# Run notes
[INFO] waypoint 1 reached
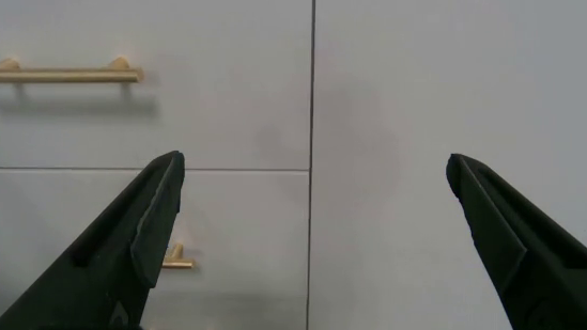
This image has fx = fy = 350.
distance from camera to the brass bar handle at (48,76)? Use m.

0.242 m

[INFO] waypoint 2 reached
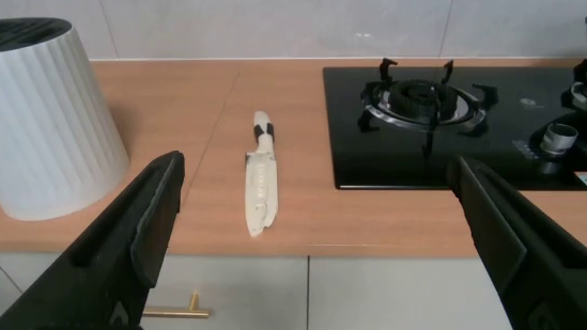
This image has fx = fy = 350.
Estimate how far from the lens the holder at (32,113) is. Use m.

0.355 m

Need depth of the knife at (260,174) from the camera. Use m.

0.431 m

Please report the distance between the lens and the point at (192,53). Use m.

0.883 m

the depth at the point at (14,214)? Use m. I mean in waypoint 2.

0.406 m

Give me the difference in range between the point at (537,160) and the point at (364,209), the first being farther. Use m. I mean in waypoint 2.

0.065 m

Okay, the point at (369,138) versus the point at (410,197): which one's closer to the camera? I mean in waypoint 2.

the point at (410,197)

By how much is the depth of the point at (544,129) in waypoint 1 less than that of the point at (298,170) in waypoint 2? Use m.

0.115 m

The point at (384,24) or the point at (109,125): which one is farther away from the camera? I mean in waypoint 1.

the point at (109,125)

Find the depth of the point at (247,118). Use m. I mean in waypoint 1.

0.319 m

